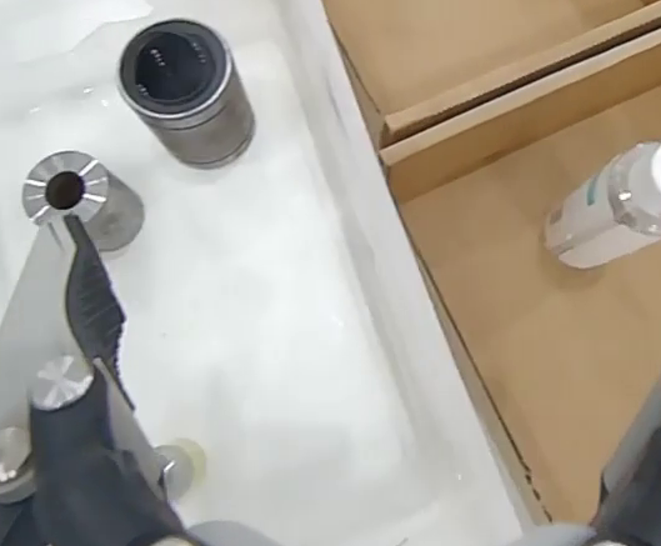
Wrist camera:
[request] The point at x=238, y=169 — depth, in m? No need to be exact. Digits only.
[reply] 0.33
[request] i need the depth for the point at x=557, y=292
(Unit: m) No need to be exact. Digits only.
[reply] 0.31
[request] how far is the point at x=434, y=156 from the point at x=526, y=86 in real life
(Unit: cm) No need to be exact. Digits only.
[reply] 5
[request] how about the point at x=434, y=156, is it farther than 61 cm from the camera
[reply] No
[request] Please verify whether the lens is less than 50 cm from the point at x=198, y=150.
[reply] Yes
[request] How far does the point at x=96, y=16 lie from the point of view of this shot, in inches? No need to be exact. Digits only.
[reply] 11
